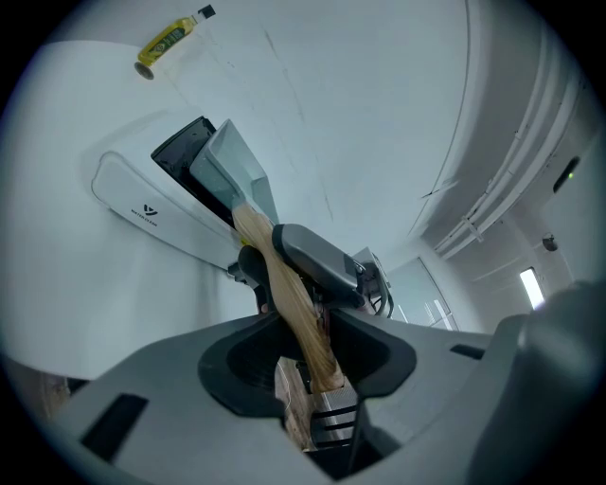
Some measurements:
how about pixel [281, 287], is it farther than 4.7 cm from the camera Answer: yes
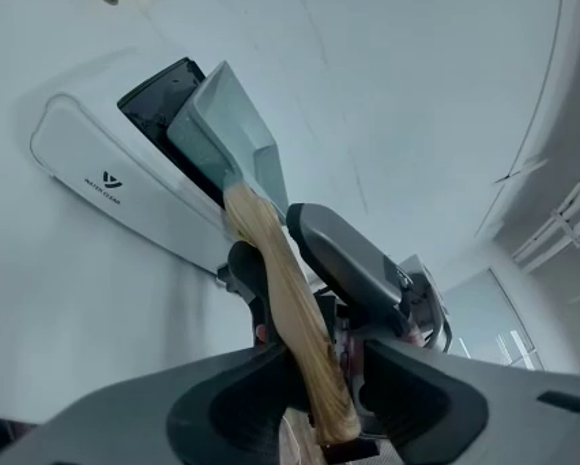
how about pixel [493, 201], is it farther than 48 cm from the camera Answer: yes
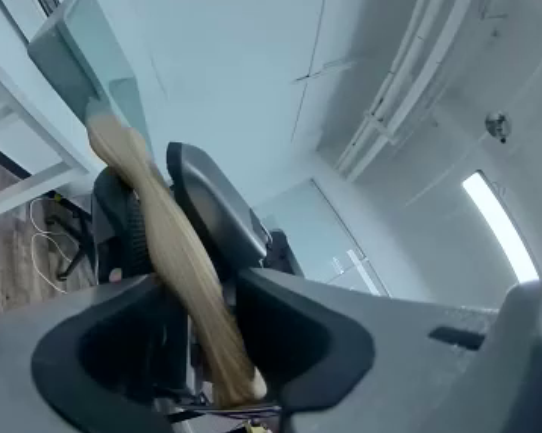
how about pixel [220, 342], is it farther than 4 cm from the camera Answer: yes
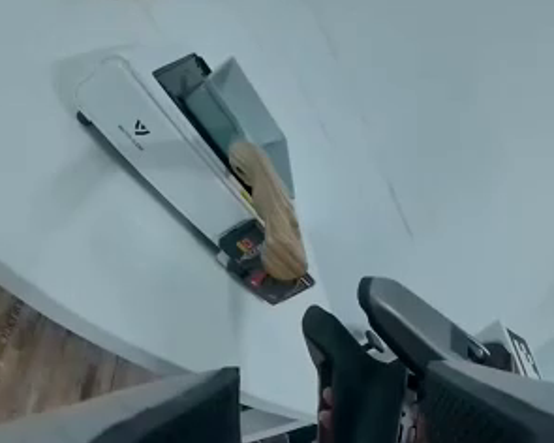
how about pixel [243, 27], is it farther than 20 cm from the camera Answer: yes
